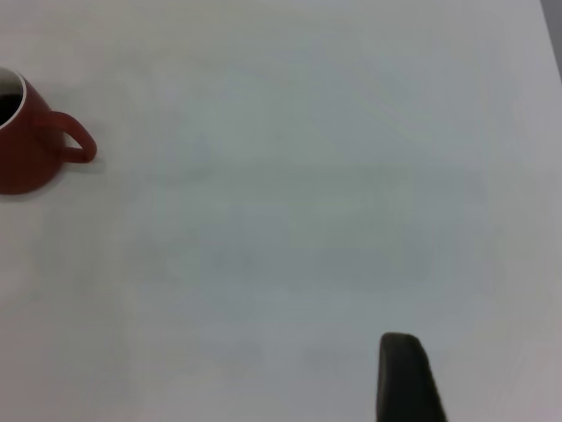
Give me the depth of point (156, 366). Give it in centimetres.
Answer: 46.5
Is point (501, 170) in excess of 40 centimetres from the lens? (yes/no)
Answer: Yes
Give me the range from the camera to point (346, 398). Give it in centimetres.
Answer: 45.2
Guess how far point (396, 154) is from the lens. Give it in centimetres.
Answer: 55.8
